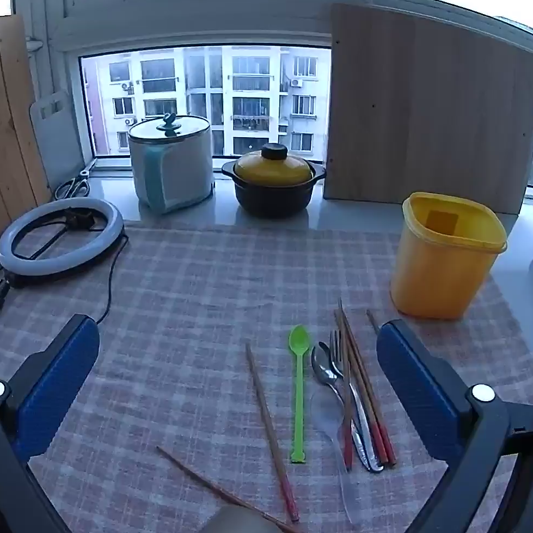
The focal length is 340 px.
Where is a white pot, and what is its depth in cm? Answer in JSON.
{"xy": [174, 170], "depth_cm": 60.3}
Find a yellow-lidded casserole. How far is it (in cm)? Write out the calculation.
Location: (275, 181)
Edges: (262, 146), (293, 214)
Size in pixels = √((293 − 262)² + (214 − 146)²) = 75 px
Actual size ≈ 14.3 cm
Depth = focal length × actual size ÷ size in pixels = 340 × 14.3 ÷ 75 = 64.8 cm
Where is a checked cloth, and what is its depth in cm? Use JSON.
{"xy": [179, 306], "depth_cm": 44.5}
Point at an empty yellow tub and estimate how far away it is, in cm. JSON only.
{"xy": [446, 257], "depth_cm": 34.9}
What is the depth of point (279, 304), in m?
0.45
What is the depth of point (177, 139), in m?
0.60
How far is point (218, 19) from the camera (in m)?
0.59
